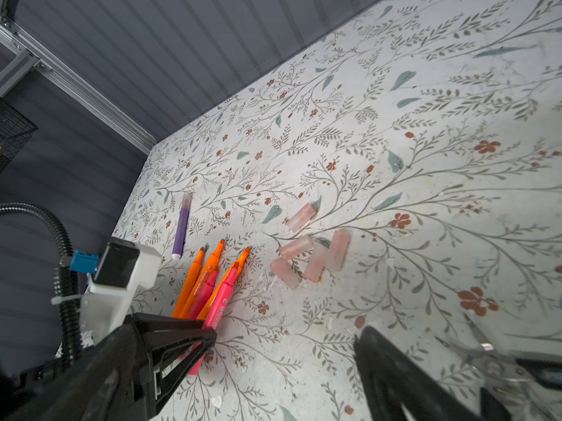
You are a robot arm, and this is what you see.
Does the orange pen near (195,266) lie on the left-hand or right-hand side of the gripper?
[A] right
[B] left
B
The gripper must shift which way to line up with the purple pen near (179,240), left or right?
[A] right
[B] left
B
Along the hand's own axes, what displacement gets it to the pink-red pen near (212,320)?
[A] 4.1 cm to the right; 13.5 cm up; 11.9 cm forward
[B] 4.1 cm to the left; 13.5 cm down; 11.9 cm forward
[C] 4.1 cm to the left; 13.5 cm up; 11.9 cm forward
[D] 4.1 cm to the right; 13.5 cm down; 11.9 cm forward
B
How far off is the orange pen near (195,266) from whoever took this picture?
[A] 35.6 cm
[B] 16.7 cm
A
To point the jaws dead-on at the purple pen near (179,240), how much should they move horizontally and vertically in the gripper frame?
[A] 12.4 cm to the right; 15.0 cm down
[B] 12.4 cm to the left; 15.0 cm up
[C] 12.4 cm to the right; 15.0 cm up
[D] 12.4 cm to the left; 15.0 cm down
D
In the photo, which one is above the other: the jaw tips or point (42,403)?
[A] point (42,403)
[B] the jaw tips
B
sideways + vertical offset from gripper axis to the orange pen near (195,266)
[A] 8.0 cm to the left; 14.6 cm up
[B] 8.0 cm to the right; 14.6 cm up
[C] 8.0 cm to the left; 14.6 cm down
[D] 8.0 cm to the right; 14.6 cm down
C
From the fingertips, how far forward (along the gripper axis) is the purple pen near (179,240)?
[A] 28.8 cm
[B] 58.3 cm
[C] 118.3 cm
A
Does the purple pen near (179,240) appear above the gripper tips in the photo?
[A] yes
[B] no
A
